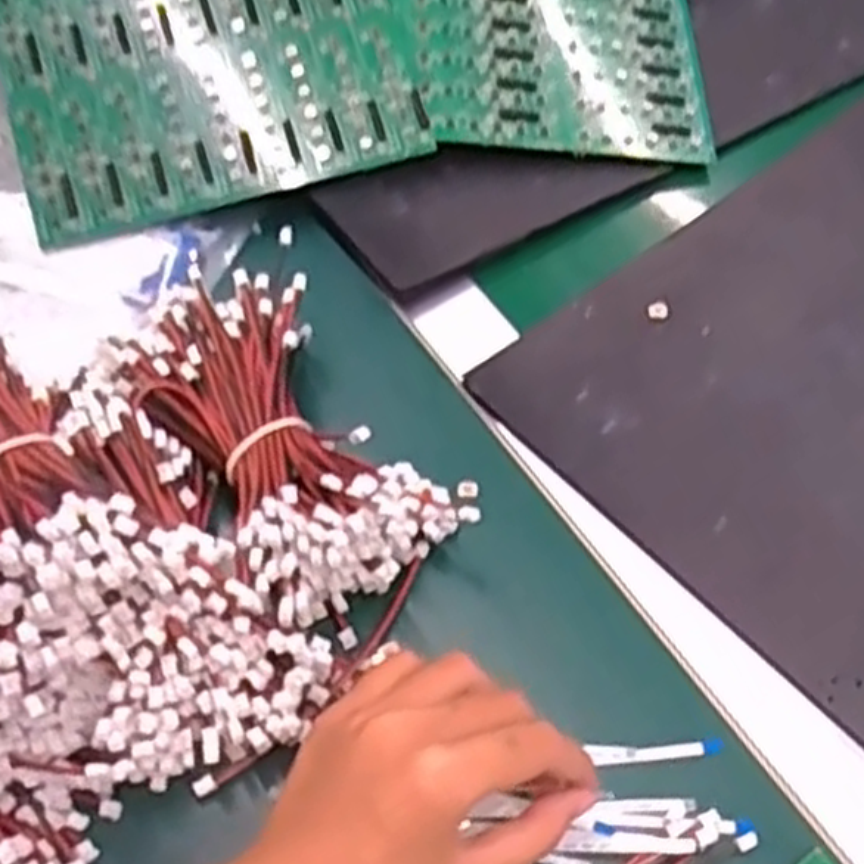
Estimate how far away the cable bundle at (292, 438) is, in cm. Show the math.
Edges: (239, 277), (387, 637)
Real size ≈ 16.5 cm
Size in pixels = √((387 − 239)² + (637 − 277)²) = 389 px
Focal length ≈ 1060 px
Depth = focal length × real size / size in pixels = 1060 × 16.5 / 389 = 45.0 cm
